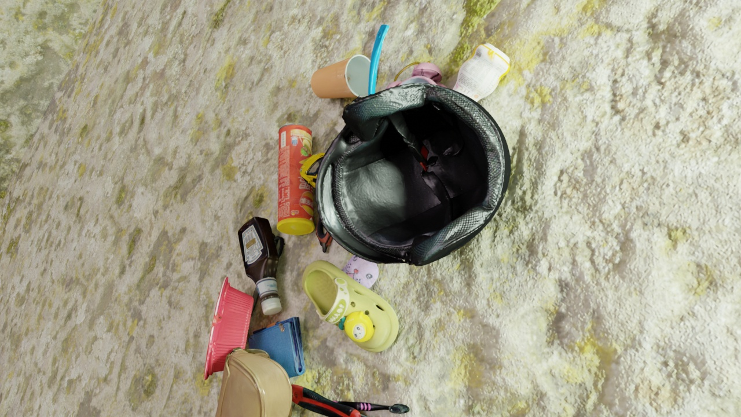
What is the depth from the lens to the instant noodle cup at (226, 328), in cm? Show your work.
Opposite edges: (226, 277), (207, 379)
True span across the line of sight ≈ 19.7 cm
Span in the image = √((226 − 207)² + (379 − 277)²) = 104 px
Focal length ≈ 530 px
Distance = focal length × true span / span in the image = 530 × 19.7 / 104 = 100.4 cm
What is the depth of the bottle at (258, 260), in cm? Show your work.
Opposite edges: (256, 217), (275, 314)
True span across the line of sight ≈ 19.5 cm
Span in the image = √((275 − 256)² + (314 − 217)²) = 99 px
Distance = focal length × true span / span in the image = 530 × 19.5 / 99 = 104.4 cm
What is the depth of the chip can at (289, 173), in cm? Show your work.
Opposite edges: (295, 124), (295, 235)
True span across the line of sight ≈ 21.7 cm
Span in the image = 235 − 124 = 111 px
Distance = focal length × true span / span in the image = 530 × 21.7 / 111 = 103.6 cm
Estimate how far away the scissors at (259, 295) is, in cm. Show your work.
Opposite edges: (275, 236), (271, 315)
True span across the line of sight ≈ 16.3 cm
Span in the image = √((275 − 271)² + (315 − 236)²) = 79 px
Distance = focal length × true span / span in the image = 530 × 16.3 / 79 = 109.4 cm
